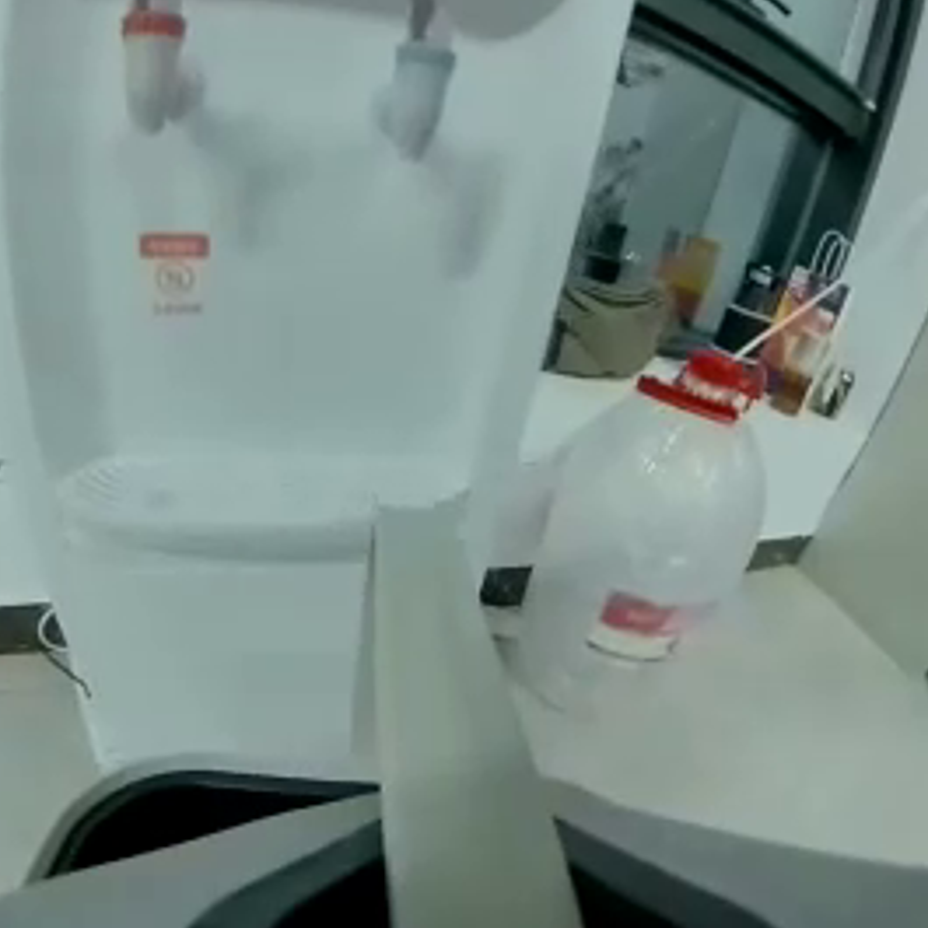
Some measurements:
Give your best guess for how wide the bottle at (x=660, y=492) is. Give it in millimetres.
Around 241mm, I'd say.

